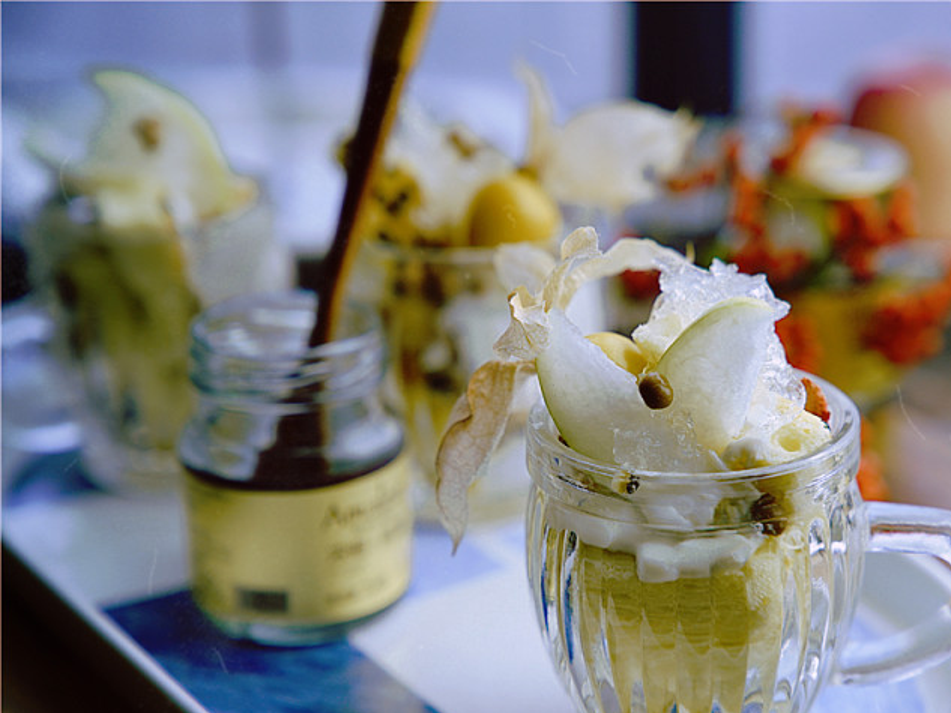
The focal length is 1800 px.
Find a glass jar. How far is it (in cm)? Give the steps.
Pixel: (293, 472)
Edges: (278, 294), (308, 643)
Span in pixels = √((308 - 278)² + (643 - 294)²) = 350 px
Actual span ≈ 8.0 cm
Depth = focal length × actual span / span in pixels = 1800 × 8.0 / 350 = 41.1 cm
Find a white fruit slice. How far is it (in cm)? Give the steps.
Pixel: (156, 153)
Edges: (93, 78), (232, 209)
Span in pixels = √((232 - 93)² + (209 - 78)²) = 191 px
Actual span ≈ 4.9 cm
Depth = focal length × actual span / span in pixels = 1800 × 4.9 / 191 = 46.2 cm
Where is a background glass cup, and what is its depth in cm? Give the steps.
Pixel: (140, 323)
Edges: (95, 479), (167, 230)
Span in pixels = √((167 - 95)² + (479 - 230)²) = 259 px
Actual span ≈ 6.9 cm
Depth = focal length × actual span / span in pixels = 1800 × 6.9 / 259 = 48.0 cm
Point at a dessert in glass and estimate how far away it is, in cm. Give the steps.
Pixel: (463, 237)
Edges: (421, 514), (586, 108)
Span in pixels = √((586 - 421)² + (514 - 108)²) = 438 px
Actual span ≈ 11.2 cm
Depth = focal length × actual span / span in pixels = 1800 × 11.2 / 438 = 46.0 cm
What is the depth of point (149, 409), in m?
0.484
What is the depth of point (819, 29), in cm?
77.7
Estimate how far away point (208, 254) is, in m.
0.466
